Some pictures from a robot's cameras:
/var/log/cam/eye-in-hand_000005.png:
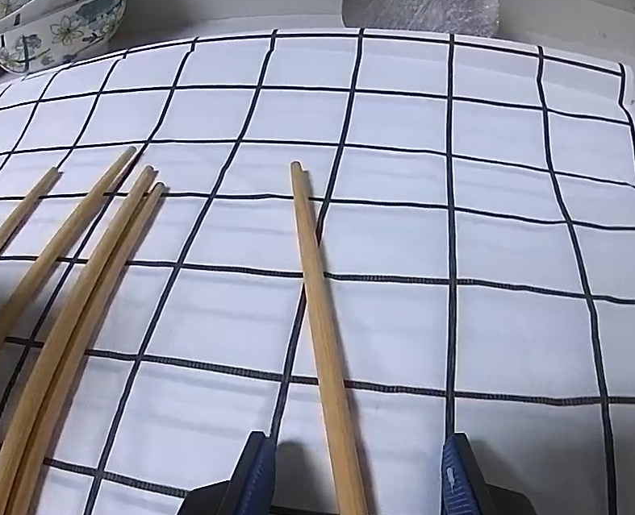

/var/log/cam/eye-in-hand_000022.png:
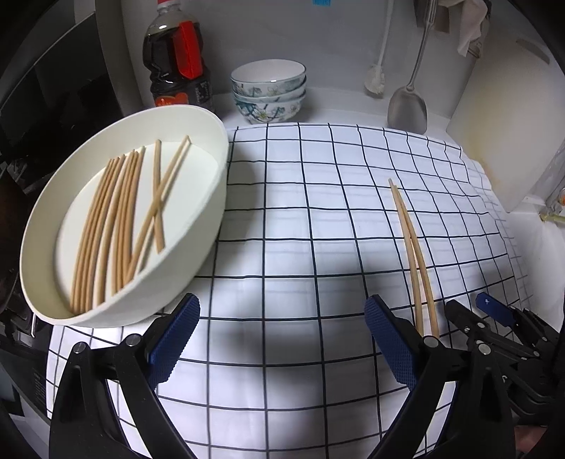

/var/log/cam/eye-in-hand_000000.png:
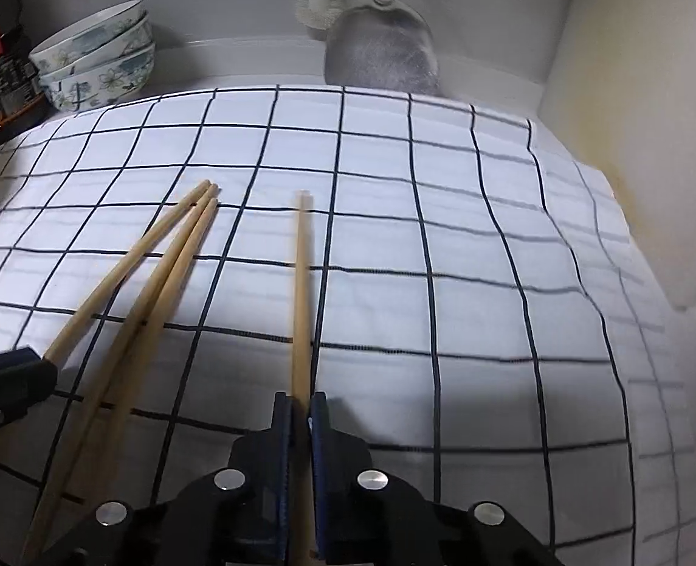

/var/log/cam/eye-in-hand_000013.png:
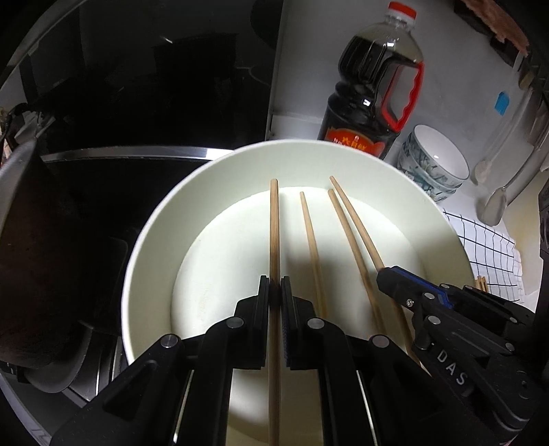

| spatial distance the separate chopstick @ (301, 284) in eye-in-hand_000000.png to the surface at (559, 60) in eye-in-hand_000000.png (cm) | 37.8 |
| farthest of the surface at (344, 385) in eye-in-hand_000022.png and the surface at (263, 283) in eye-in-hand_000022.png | surface at (263, 283) in eye-in-hand_000022.png |
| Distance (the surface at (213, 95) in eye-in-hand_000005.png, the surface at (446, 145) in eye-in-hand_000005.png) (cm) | 11.9 |
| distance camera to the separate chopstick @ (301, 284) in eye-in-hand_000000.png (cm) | 16.1 |
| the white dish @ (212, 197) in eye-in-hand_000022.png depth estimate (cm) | 14.3 |
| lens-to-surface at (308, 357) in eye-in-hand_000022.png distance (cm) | 15.6 |
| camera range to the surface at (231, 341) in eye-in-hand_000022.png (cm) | 16.1 |
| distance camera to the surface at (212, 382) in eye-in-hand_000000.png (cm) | 12.7 |
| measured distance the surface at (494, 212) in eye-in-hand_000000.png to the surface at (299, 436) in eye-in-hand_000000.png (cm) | 17.2 |
